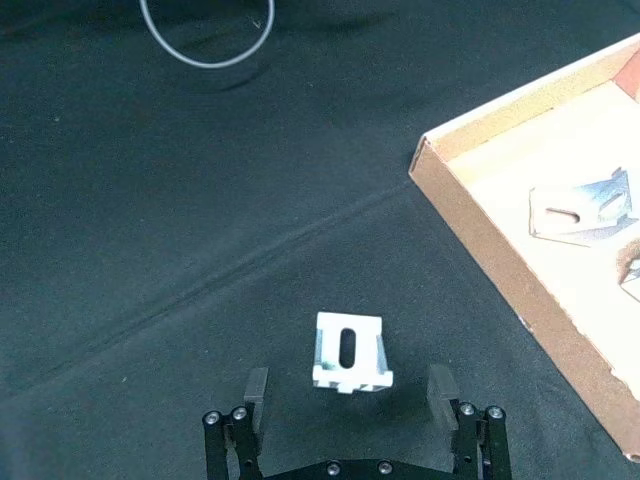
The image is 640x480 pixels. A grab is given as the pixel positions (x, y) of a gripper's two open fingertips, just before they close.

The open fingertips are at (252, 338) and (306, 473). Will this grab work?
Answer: No

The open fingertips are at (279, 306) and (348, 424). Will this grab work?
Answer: No

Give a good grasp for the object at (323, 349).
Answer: [[317, 295], [397, 437]]

